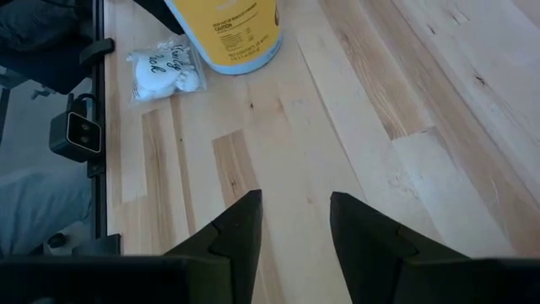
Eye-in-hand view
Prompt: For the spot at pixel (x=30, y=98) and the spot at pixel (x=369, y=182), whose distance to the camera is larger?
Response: The more distant is the spot at pixel (x=30, y=98).

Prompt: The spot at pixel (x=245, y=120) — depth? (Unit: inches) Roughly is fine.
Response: It's roughly 12 inches from the lens.

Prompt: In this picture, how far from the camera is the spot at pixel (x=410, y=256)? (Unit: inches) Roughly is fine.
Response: Roughly 2 inches.

